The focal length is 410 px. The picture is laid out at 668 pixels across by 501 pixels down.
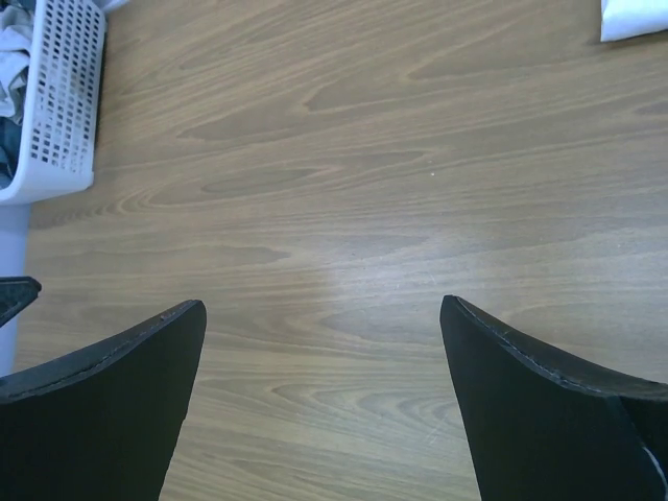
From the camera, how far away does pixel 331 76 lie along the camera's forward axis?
15.74 inches

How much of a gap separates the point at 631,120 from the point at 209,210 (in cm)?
39.1

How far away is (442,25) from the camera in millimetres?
349

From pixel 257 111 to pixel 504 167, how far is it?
0.873ft

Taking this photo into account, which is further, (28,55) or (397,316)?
(28,55)

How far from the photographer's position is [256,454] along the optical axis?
0.391m

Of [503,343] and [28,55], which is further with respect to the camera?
[28,55]

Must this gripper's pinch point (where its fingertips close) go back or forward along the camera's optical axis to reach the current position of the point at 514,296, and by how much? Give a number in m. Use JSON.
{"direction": "forward", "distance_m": 0.147}

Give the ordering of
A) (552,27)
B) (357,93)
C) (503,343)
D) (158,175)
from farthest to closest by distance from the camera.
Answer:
(158,175) > (357,93) > (552,27) > (503,343)

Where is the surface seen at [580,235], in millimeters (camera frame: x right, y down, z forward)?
(168, -12, 280)

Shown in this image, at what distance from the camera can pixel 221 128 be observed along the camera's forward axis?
468 mm

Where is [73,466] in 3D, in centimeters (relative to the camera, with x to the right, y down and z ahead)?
(-4.9, 3.9, 7.6)

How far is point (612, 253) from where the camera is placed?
10.60 inches

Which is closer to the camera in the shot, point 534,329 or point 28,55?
point 534,329

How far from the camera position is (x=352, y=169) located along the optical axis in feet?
1.232

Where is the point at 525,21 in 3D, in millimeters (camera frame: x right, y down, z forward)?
(147, -179, 315)

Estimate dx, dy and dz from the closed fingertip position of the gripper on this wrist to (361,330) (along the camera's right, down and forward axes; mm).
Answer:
(27, 46, 202)

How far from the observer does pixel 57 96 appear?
527 mm

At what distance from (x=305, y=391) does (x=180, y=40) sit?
0.463m

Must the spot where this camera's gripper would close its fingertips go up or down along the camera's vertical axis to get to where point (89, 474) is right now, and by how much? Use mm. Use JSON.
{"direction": "down", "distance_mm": 25}

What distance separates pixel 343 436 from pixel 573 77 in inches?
13.03

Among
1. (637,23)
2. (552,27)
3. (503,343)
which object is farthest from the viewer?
(552,27)

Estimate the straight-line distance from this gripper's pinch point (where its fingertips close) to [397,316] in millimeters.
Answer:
199

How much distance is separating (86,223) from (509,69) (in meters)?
0.567

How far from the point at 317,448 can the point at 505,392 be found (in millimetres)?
304

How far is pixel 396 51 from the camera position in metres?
0.368

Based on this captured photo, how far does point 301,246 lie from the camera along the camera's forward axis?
0.393 metres
